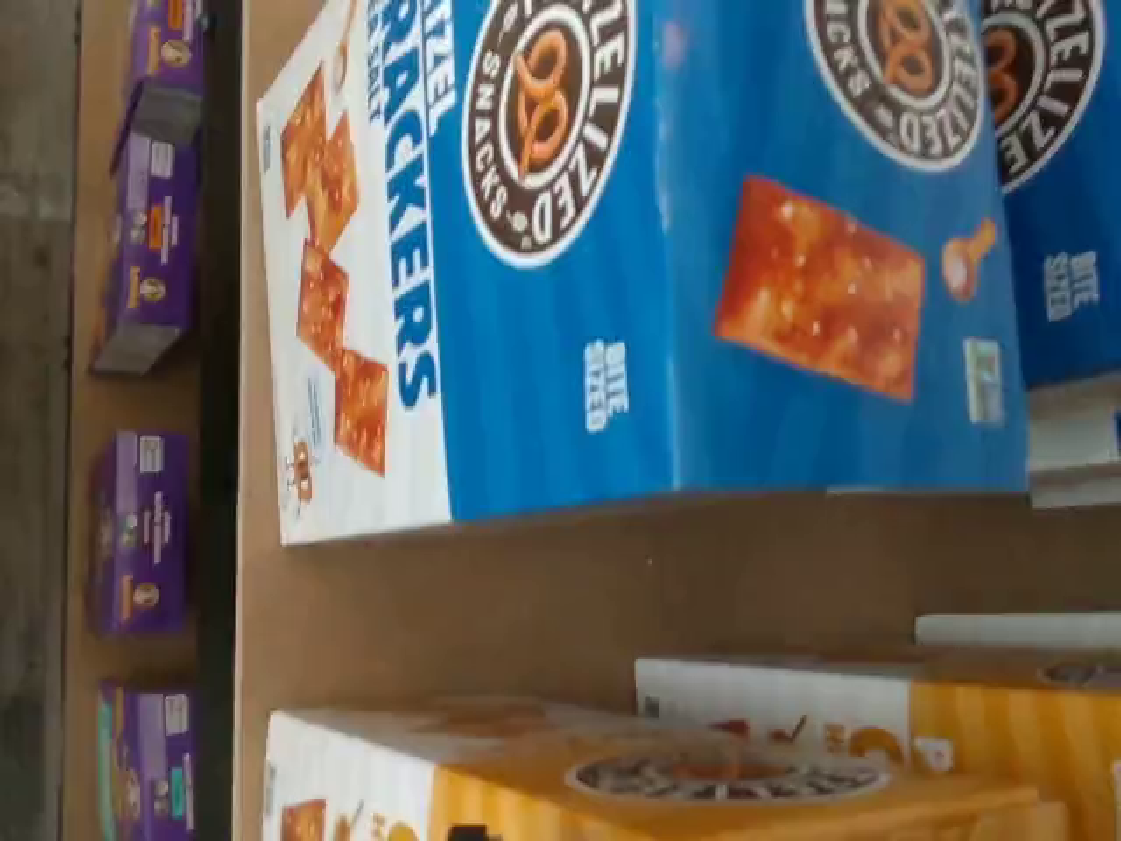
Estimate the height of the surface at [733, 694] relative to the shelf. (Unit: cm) 5.7
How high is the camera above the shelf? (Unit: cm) 32.6
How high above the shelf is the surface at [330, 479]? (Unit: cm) 5.4
